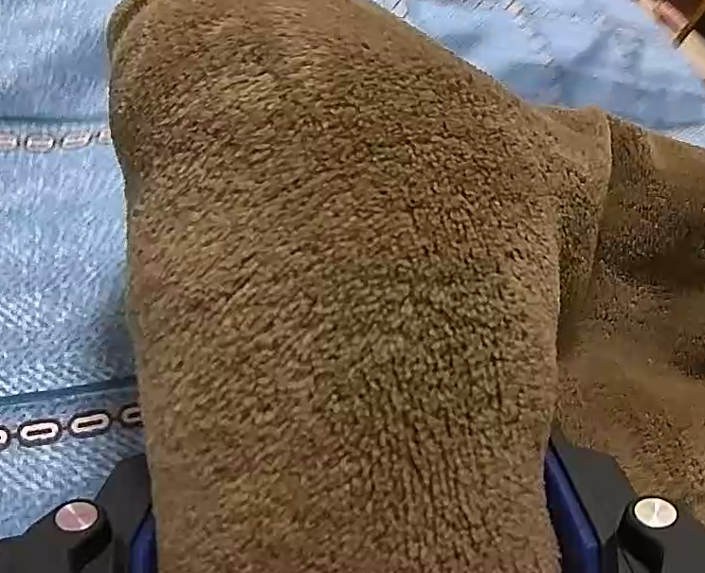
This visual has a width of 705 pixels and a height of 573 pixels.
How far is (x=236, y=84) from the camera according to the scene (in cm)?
8.9

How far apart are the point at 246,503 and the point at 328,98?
0.198ft

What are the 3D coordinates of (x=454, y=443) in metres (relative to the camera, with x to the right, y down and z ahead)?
(0.013, 0.020, 0.072)

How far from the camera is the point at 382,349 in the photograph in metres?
0.075

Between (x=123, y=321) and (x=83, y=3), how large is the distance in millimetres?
171

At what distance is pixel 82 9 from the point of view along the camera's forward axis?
0.239 meters

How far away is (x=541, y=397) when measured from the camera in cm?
8.3

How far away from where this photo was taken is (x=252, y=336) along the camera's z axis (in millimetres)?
75

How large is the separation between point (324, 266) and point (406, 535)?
0.120 feet

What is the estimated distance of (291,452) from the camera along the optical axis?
2.73 inches

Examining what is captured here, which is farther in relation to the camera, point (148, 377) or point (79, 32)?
point (79, 32)

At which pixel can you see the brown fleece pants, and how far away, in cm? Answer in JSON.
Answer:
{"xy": [354, 307], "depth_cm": 7.6}

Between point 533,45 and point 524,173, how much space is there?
363mm

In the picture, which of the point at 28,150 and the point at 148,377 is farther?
the point at 28,150

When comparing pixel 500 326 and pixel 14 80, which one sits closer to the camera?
pixel 500 326

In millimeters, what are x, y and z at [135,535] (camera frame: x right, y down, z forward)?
(-31, 36, 74)

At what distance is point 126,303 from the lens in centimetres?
18.4

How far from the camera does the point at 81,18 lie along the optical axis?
0.775 feet
